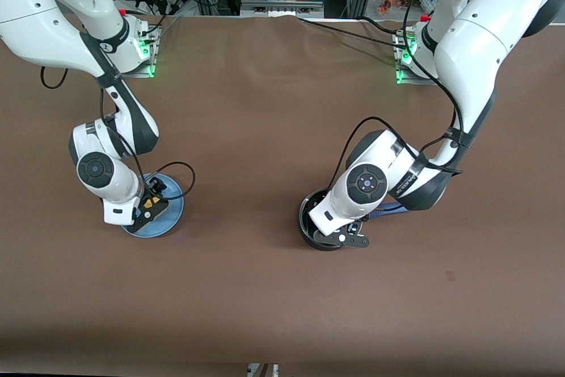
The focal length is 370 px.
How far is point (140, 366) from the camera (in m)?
0.97
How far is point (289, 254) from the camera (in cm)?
106.1
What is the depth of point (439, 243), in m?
1.07
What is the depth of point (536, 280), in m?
1.04
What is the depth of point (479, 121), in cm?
63.7
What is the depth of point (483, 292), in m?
1.03
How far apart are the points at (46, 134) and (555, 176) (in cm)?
160.2
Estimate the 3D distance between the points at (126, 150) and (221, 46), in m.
0.67
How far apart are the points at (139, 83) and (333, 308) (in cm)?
95.3
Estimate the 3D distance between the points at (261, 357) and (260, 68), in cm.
90.8
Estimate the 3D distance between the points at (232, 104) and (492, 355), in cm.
104.7
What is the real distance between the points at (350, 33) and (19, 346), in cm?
140.2
